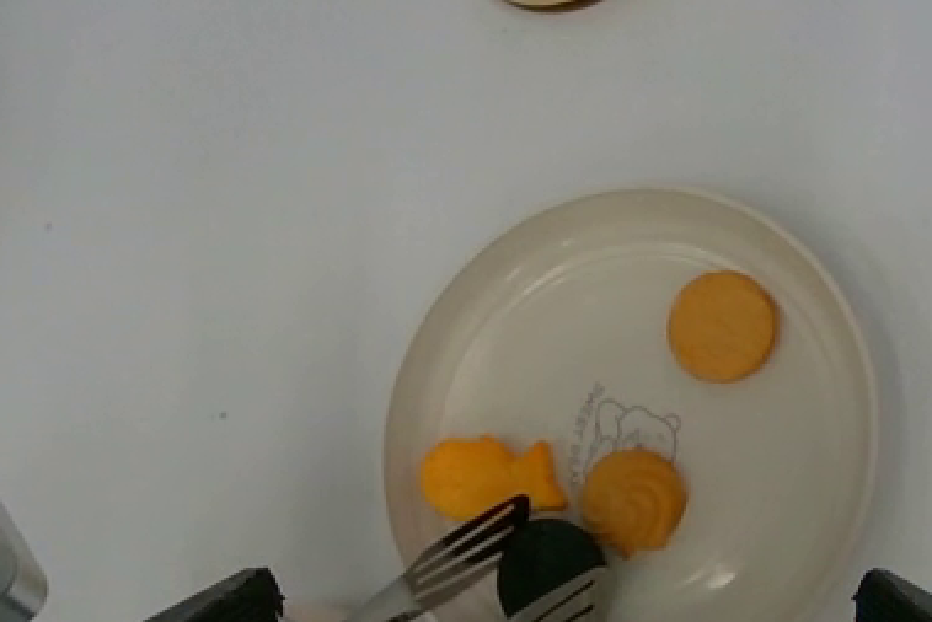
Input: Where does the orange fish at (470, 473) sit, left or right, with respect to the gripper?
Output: left
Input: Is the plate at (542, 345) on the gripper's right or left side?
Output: left
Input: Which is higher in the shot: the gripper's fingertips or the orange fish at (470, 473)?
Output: the orange fish at (470, 473)
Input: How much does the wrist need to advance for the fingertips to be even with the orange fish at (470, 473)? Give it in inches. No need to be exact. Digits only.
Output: 6
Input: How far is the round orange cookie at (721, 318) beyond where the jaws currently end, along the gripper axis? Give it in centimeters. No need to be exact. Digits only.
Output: 19
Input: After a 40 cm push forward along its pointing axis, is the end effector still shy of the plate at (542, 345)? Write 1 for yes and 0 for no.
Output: 0
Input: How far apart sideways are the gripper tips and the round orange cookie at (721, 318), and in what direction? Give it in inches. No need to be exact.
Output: 2 right
